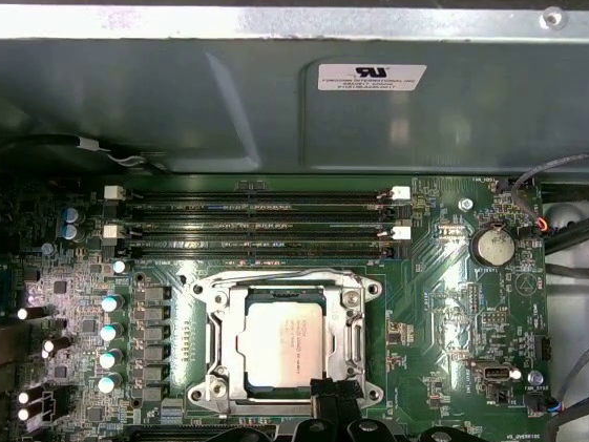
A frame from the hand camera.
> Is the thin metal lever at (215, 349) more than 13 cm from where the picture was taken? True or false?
True.
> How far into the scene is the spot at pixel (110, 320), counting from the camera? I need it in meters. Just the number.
0.223
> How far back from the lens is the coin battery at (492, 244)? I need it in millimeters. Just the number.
219
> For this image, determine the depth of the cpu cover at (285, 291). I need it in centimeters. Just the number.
22.1
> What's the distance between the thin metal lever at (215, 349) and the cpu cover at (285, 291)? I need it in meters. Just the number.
0.047
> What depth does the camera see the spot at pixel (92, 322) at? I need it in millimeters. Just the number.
223
